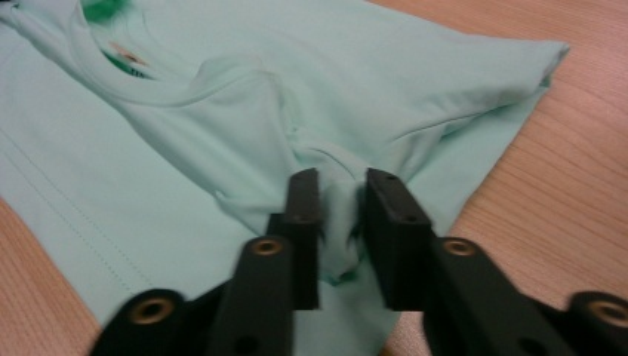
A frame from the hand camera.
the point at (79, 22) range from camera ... 7.4 inches
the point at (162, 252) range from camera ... 4.7 inches
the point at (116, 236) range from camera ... 5.0 inches
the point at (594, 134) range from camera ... 5.3 inches
